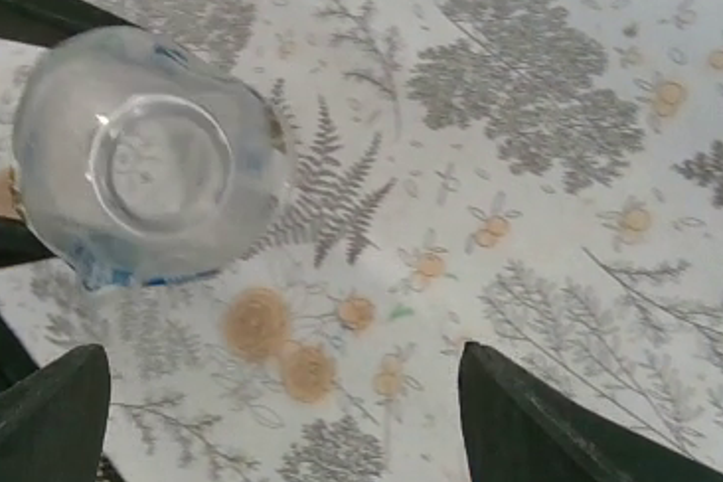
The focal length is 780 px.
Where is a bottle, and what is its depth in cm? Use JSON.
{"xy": [153, 160], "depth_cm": 18.0}
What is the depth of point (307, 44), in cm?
43.8
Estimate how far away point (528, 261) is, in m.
0.357
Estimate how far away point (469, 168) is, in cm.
38.0
